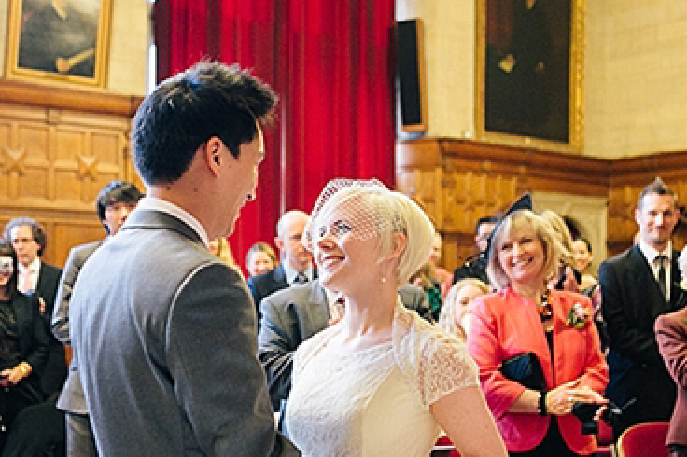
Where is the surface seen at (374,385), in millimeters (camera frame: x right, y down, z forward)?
(67, 339, 2386)

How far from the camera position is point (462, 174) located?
41.9 feet

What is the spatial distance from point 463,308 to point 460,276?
134cm

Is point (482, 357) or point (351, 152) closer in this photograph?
point (482, 357)

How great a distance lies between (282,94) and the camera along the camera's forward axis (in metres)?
11.9

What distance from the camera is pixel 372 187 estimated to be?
2.55m

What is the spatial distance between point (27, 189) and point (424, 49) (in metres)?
5.08

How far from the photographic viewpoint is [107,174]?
33.3ft

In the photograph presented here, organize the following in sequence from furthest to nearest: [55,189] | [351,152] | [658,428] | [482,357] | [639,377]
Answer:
1. [351,152]
2. [55,189]
3. [639,377]
4. [658,428]
5. [482,357]

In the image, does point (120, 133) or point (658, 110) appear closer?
point (120, 133)

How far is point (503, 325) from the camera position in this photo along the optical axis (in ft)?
12.9

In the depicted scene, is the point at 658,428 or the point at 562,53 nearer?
the point at 658,428

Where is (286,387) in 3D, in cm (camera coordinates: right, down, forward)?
(-21, 60, 417)

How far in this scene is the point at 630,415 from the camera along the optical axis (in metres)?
5.77

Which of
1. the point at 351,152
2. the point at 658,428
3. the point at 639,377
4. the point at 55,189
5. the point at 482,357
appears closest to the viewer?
the point at 482,357

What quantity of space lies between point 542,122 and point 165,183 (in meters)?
12.1

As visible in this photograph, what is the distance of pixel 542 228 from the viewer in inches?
157

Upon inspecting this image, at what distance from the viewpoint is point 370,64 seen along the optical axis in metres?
12.8

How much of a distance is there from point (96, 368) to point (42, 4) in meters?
8.50

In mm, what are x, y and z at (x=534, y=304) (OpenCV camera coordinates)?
(685, 274, 3961)

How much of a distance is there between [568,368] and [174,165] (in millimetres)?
2286

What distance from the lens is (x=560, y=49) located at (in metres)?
13.9

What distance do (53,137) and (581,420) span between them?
7.18 metres
